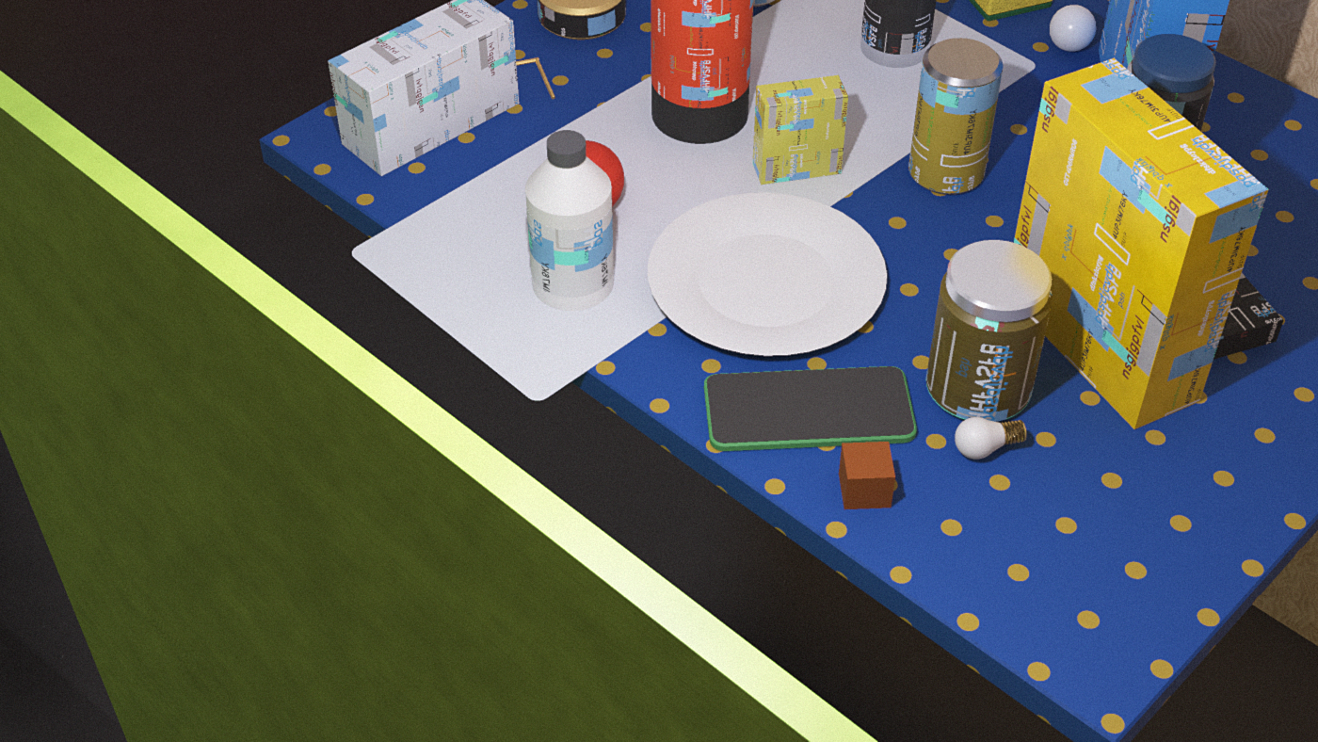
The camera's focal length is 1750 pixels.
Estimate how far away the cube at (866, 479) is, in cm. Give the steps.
Real span: about 4.7 cm
Edge pixels: (865, 443), (868, 508)
Span in the image = sqrt((868 - 865)^2 + (508 - 443)^2) = 65 px
Depth = focal length * real span / span in the image = 1750 * 4.7 / 65 = 126.5 cm
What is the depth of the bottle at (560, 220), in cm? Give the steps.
Real span: about 6.5 cm
Edge pixels: (527, 221), (611, 219)
Span in the image = sqrt((611 - 527)^2 + (221 - 219)^2) = 84 px
Depth = focal length * real span / span in the image = 1750 * 6.5 / 84 = 135.4 cm
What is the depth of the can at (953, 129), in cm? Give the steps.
Real span: about 13.2 cm
Edge pixels: (944, 193), (966, 39)
Span in the image = sqrt((966 - 944)^2 + (193 - 39)^2) = 156 px
Depth = focal length * real span / span in the image = 1750 * 13.2 / 156 = 148.1 cm
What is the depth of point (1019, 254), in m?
1.275
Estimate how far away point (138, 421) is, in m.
1.216
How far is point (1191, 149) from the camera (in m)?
1.216
